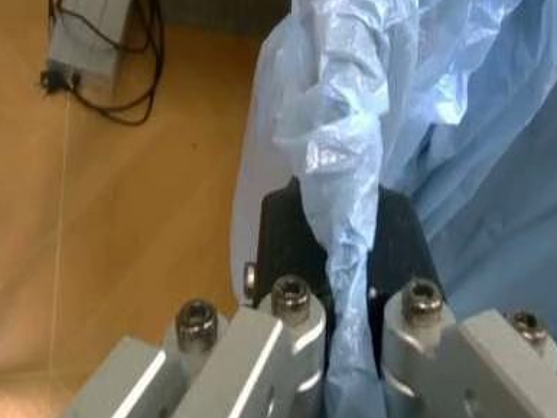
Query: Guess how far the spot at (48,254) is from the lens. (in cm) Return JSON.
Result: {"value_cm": 86.7}
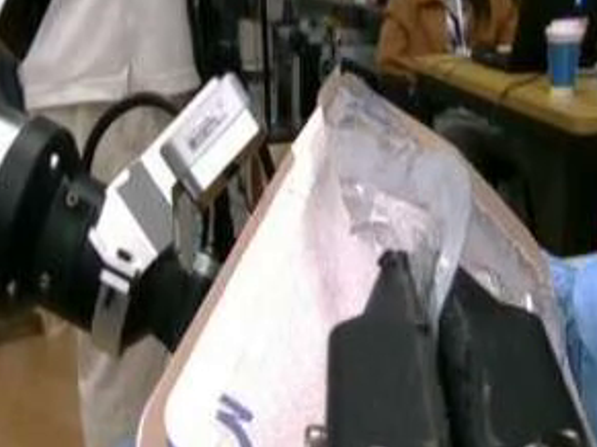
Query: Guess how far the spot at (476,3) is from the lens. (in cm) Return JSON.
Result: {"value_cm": 254.2}
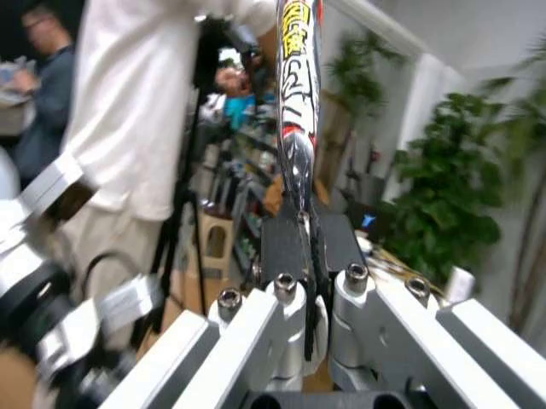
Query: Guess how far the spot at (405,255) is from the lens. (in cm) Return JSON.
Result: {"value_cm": 230.6}
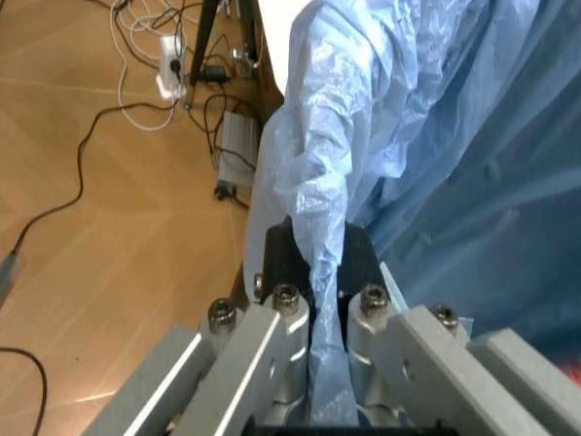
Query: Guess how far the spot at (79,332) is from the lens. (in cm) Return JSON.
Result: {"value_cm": 79.3}
